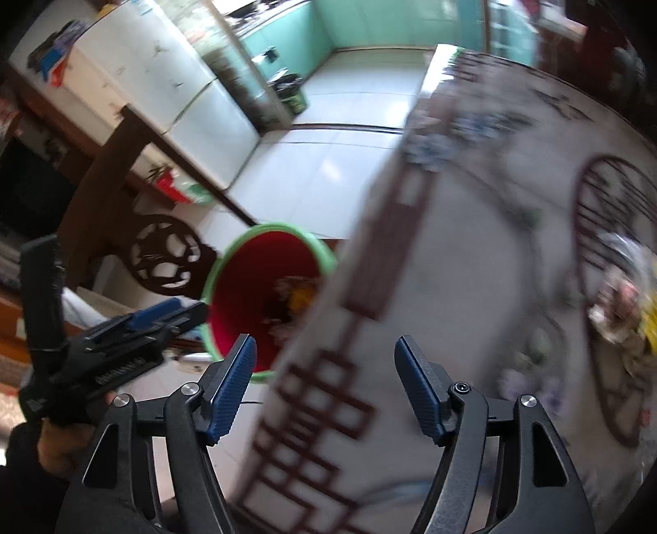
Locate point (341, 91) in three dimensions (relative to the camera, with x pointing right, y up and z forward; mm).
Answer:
(132, 1375, 1594)

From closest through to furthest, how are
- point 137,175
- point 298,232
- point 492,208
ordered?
point 492,208 → point 298,232 → point 137,175

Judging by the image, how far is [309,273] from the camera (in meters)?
0.528

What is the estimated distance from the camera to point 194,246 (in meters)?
0.503

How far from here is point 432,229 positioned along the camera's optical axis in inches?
9.15

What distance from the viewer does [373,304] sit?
0.748 ft

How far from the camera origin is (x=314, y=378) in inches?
8.70

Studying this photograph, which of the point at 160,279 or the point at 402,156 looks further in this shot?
the point at 160,279

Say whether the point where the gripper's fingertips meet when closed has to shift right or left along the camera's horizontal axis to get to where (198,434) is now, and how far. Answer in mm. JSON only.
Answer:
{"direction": "left", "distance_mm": 39}

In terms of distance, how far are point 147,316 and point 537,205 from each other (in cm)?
41.5

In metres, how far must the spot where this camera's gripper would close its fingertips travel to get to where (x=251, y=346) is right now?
0.040

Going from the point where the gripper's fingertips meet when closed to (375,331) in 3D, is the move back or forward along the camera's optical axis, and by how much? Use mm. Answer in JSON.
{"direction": "forward", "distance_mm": 90}

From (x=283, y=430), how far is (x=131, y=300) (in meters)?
2.057

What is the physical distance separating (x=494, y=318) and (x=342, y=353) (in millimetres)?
144

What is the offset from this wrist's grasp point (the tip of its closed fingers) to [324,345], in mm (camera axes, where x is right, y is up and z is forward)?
(-1, -35, 100)

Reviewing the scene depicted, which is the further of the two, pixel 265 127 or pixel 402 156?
pixel 265 127

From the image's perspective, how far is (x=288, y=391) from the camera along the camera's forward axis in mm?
225

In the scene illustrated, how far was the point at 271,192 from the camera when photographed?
1397 mm

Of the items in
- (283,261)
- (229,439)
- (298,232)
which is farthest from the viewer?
(229,439)

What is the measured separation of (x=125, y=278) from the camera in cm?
172.9

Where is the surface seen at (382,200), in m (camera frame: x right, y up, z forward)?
(0.063, 0.075, 0.263)

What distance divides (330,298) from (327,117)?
165.6cm

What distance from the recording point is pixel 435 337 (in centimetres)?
19.9

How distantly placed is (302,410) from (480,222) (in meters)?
0.256

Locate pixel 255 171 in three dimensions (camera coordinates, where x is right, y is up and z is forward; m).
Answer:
(-0.451, 0.645, 1.525)

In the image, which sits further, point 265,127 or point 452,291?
point 265,127

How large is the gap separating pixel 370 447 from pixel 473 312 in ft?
0.496
